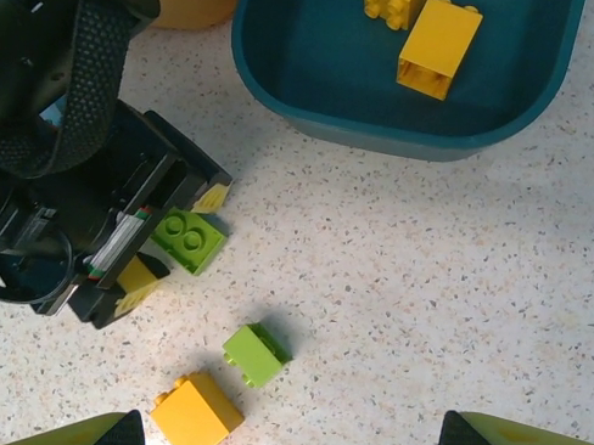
the yellow-orange lego near (194, 415) real width: 4 cm
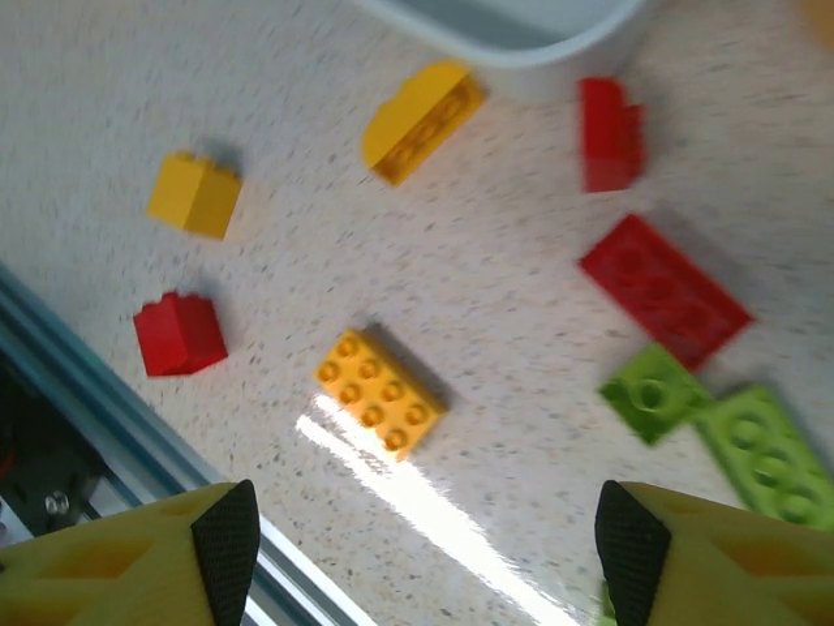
the small green lego near (653, 391) real width: 3 cm
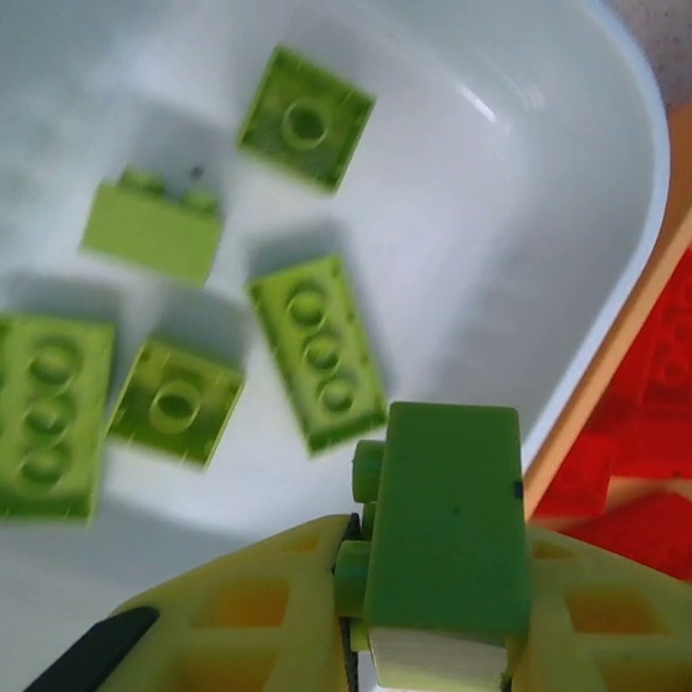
the green lego near (309, 116) real width: 3 cm
